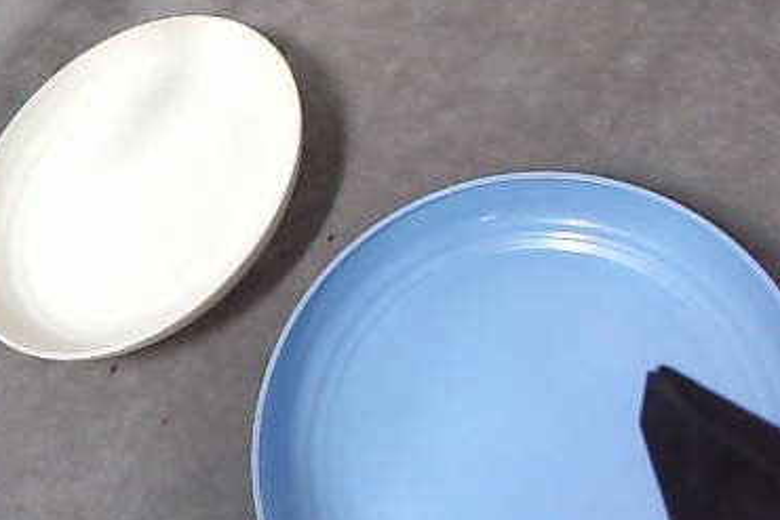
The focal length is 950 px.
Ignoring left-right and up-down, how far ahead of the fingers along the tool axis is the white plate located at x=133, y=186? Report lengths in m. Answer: Around 0.360 m.
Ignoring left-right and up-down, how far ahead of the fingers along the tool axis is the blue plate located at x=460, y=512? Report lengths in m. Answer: Around 0.170 m.
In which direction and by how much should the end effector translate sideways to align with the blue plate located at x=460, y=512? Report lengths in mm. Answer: 60 mm to the right.
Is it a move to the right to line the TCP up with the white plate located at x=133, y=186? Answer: No.
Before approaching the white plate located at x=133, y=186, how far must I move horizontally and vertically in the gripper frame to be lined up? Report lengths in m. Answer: 0.084 m to the left and 0.116 m down.
